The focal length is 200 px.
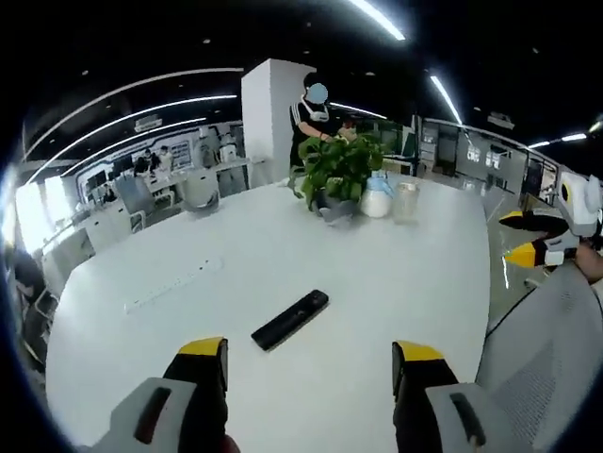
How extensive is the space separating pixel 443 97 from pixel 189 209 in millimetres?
5898

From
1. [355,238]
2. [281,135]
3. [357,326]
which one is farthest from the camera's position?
[281,135]

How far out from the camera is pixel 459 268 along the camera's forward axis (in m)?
0.408

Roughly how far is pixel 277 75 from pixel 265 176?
162.9cm

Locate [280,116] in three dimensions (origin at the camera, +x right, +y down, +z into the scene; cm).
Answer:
(-45.9, -182.0, 245.5)

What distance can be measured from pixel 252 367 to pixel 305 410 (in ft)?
0.329

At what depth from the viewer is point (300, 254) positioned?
500mm

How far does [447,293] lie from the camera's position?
34.3 centimetres

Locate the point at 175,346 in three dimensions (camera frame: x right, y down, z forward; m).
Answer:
(-0.236, 0.182, 0.250)

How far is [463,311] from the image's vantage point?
0.291 metres

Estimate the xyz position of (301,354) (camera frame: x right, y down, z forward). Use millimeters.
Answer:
(-16, 166, 262)

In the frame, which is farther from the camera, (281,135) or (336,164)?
(281,135)

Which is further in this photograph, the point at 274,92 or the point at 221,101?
the point at 221,101

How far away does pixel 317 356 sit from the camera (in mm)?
259

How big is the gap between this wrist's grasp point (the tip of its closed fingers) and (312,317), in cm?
21.6

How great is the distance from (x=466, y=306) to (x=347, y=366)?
27.9 centimetres

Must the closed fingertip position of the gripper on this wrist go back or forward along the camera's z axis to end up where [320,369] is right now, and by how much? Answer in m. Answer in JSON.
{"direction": "forward", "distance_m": 0.115}

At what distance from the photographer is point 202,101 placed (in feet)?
11.736

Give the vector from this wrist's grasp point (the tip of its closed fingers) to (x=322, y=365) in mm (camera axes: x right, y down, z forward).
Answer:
(18, 125, 120)

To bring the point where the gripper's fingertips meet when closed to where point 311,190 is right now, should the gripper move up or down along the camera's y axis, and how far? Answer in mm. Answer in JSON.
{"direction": "up", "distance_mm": 228}

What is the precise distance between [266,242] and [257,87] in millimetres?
3026

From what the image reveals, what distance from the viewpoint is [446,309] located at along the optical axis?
308 mm

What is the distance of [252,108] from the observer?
2.594m

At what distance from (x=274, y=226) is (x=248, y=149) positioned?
3.035m

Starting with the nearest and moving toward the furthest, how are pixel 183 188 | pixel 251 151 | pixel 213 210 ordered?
pixel 213 210
pixel 183 188
pixel 251 151

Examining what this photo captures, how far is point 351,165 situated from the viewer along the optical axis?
1.954 feet
